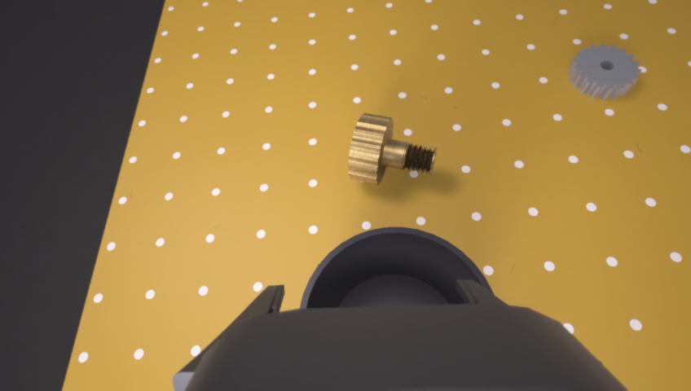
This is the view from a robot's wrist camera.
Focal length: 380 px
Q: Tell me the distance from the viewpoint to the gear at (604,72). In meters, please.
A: 0.290
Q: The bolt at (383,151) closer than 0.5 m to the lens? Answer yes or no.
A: yes
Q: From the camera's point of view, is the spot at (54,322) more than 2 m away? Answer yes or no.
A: no
